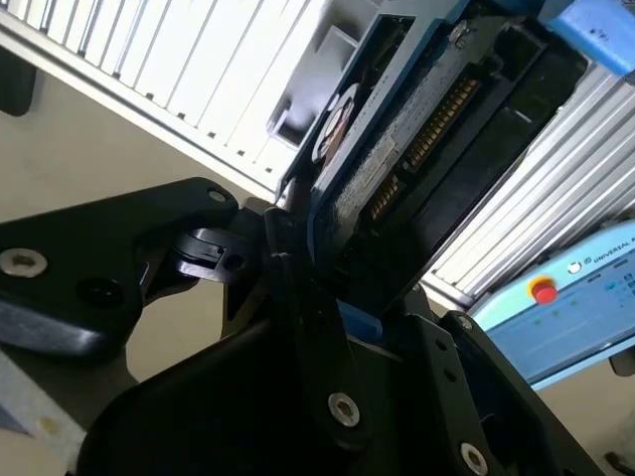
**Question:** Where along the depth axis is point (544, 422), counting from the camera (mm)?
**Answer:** 92 mm

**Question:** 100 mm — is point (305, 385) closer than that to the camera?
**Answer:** Yes

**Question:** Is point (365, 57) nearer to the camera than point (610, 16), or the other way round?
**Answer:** Point (610, 16)

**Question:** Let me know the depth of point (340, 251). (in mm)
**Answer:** 118 mm

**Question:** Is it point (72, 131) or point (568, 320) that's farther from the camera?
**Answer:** Point (72, 131)

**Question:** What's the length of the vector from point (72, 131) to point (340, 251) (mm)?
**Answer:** 1534 mm

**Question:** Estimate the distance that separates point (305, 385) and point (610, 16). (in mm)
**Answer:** 91 mm

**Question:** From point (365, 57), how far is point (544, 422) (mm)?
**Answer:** 155 mm

